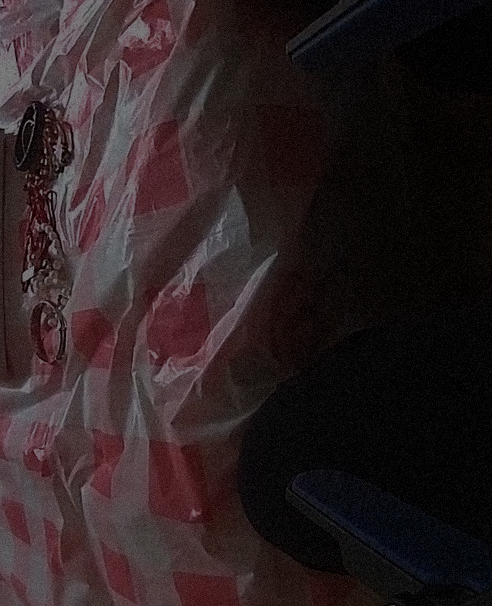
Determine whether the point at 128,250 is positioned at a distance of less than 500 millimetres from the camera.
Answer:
Yep
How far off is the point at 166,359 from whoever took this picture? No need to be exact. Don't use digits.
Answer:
Three hundred forty-five millimetres
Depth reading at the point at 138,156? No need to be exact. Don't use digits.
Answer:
Three hundred twenty-nine millimetres
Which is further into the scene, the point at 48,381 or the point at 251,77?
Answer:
The point at 48,381
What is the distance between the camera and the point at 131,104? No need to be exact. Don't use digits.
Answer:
Three hundred fifty millimetres
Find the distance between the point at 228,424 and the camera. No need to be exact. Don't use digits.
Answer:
Three hundred twenty millimetres
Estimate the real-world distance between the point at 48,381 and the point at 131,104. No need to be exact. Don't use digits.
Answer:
Two hundred eighty-nine millimetres
